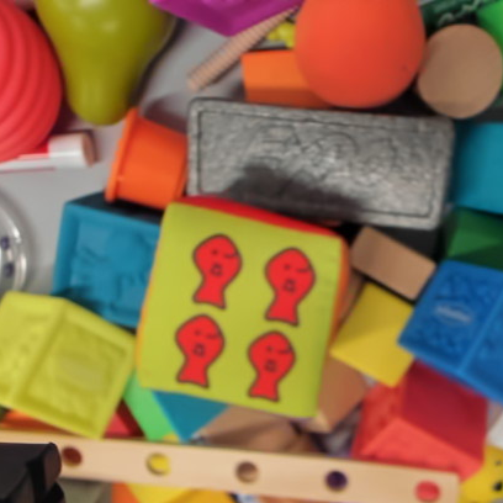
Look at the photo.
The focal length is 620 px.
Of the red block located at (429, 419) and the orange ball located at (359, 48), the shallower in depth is the orange ball.
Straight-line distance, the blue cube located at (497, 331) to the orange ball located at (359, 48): 0.14m.
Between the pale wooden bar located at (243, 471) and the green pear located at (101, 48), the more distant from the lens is the pale wooden bar.
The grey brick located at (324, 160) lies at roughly 0.30m from the camera.
